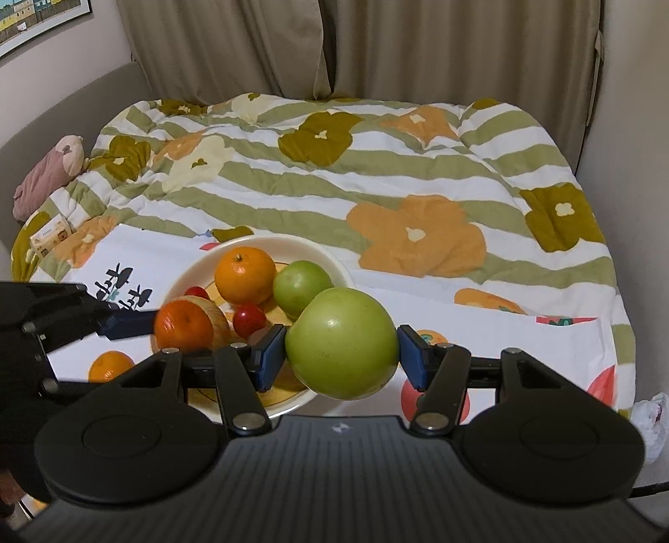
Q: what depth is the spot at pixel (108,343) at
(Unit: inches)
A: It's roughly 11 inches from the lens.
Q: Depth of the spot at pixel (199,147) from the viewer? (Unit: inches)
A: Roughly 37 inches from the viewpoint.
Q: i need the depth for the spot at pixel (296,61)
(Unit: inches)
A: I'd say 39 inches.
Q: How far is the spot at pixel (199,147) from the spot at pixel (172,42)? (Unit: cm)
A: I get 80 centimetres.
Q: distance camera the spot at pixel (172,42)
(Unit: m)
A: 1.11 metres, roughly.
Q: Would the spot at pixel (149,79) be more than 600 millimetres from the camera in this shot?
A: Yes
